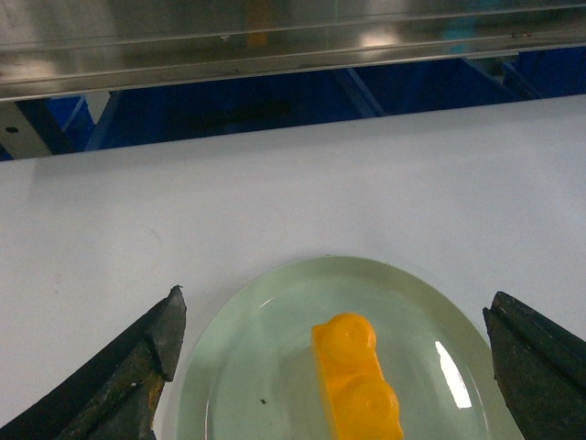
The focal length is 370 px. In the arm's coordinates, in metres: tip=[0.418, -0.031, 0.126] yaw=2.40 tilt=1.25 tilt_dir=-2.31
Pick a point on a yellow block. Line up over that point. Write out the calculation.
Yellow block: at (357, 390)
Where the gripper would land: (322, 405)
Error right in the picture ≈ 0.016 m
Error up in the picture ≈ 0.004 m
Picture right, in the arm's axes = (cos(yaw), sin(yaw)) = (cos(2.40), sin(2.40)) = (-0.737, 0.675)
Picture up, in the arm's axes = (-sin(yaw), cos(yaw)) = (-0.675, -0.737)
Move = error right * picture right + error up * picture up = 0.016 * (-0.737, 0.675) + 0.004 * (-0.675, -0.737) = (-0.014, 0.008) m
Target = tip + move = (0.418, -0.031) + (-0.014, 0.008) = (0.404, -0.023) m
Distance to move = sqrt((-0.014)^2 + 0.008^2) = 0.016 m
Lined up before the move (within 0.02 m)? 0.016 < 0.02, so yes
